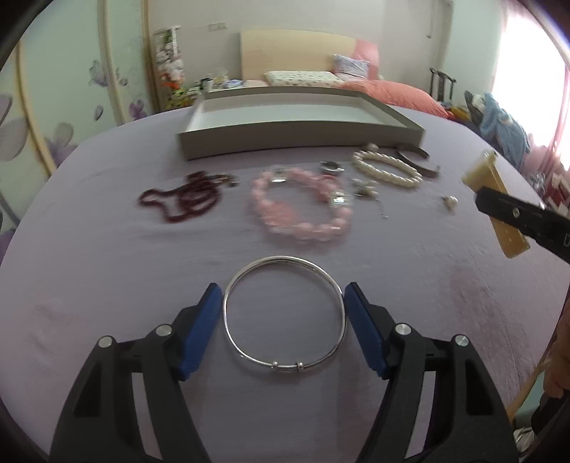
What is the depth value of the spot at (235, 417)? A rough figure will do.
8 centimeters
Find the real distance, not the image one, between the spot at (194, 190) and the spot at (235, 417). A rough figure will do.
17 centimeters
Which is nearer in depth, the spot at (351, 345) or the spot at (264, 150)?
the spot at (351, 345)
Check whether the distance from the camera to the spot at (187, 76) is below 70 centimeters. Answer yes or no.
no
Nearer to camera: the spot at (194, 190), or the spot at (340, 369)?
the spot at (340, 369)
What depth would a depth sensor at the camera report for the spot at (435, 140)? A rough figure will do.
31 centimeters
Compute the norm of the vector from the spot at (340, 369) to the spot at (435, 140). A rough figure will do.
42 centimeters
